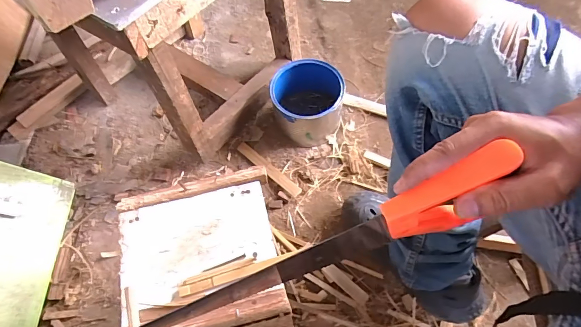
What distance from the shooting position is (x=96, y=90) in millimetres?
830

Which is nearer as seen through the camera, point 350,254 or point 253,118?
point 350,254

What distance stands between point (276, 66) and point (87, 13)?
0.450 m

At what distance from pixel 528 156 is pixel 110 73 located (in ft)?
2.889

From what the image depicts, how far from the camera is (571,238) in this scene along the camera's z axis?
351 mm

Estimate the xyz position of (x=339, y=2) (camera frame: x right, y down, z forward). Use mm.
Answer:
(138, -461, 1031)

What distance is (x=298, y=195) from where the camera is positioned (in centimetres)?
74.8

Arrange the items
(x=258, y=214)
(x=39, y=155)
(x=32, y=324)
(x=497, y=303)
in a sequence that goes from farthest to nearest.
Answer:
(x=39, y=155), (x=497, y=303), (x=32, y=324), (x=258, y=214)

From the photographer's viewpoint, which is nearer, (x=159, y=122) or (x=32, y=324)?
(x=32, y=324)

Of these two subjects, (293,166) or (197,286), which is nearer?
(197,286)

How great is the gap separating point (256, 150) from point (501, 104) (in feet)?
1.650

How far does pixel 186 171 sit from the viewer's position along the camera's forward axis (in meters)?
0.780

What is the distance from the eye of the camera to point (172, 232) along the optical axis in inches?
16.16

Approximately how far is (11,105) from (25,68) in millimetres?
145

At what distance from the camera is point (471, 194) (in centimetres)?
25.4

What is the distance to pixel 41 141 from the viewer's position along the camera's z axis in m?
0.821

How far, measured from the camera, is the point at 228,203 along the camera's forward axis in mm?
428

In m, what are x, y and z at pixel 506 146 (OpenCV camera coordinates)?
(0.147, -0.011, 0.251)

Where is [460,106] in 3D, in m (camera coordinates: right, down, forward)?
(0.197, -0.066, 0.427)

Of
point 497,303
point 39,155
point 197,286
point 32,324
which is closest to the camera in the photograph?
point 197,286

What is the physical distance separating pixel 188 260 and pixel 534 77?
1.382ft

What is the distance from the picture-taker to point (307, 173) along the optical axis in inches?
30.32

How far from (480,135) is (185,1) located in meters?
0.434
